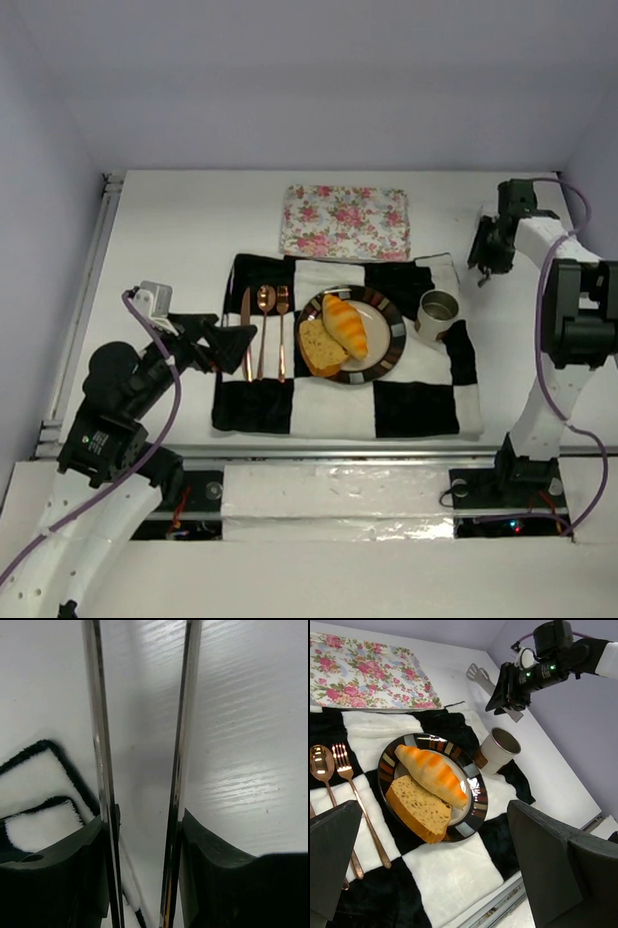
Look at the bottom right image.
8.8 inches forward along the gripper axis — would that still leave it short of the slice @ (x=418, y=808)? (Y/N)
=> N.
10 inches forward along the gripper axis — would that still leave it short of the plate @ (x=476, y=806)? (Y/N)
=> N.
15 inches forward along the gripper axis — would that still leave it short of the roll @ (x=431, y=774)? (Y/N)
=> N.
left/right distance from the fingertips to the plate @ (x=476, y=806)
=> Right by 2.8 inches.
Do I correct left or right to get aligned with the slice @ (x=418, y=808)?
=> Left.
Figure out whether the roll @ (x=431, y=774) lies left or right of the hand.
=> Left.
